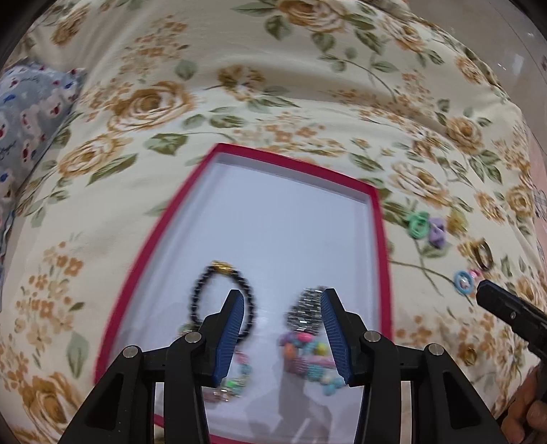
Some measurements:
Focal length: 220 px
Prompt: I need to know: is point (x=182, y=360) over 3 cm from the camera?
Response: yes

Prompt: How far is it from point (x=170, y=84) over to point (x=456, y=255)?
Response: 59.8 cm

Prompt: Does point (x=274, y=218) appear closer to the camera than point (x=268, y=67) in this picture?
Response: yes

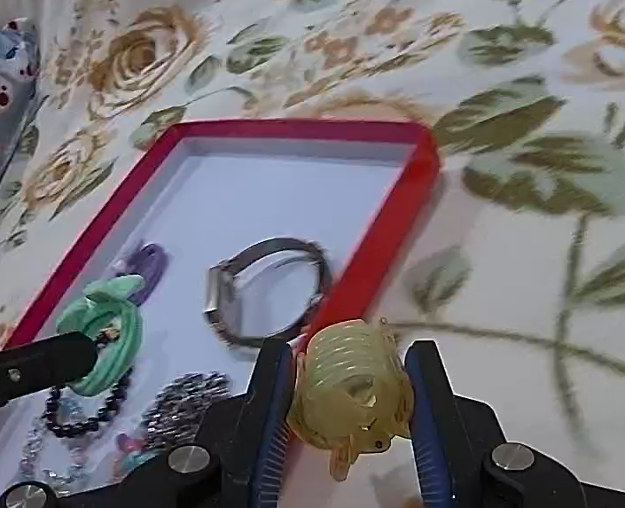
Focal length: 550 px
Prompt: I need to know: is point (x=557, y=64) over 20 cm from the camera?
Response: yes

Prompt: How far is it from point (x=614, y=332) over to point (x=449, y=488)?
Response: 13.0 cm

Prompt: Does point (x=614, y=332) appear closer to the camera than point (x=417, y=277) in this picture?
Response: yes

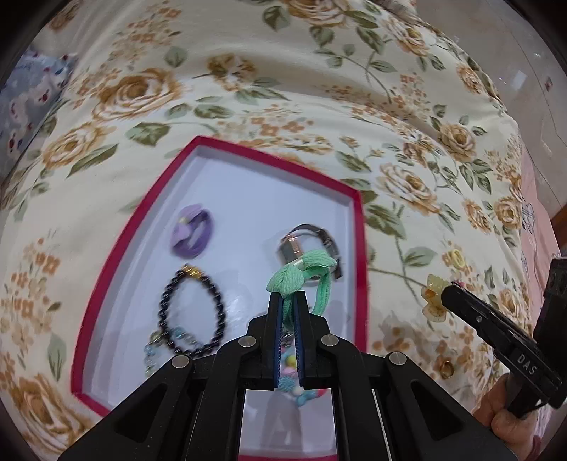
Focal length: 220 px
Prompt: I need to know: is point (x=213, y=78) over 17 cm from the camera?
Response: yes

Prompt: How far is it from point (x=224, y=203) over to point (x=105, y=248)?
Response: 13.9 cm

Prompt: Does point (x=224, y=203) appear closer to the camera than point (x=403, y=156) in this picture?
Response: yes

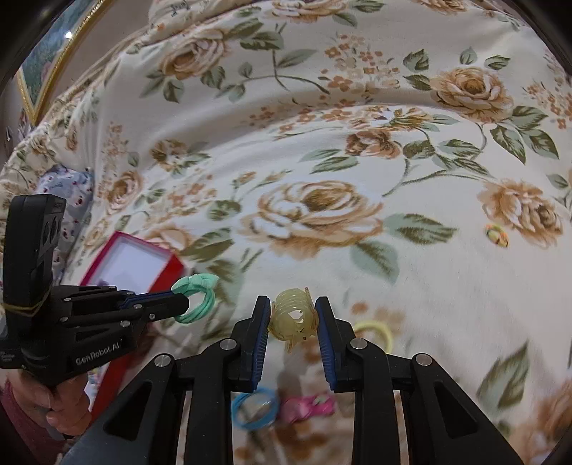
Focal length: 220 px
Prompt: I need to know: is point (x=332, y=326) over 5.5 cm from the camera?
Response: yes

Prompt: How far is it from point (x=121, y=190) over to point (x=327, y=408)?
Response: 67.2 cm

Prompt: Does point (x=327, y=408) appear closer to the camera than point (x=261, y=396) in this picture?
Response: yes

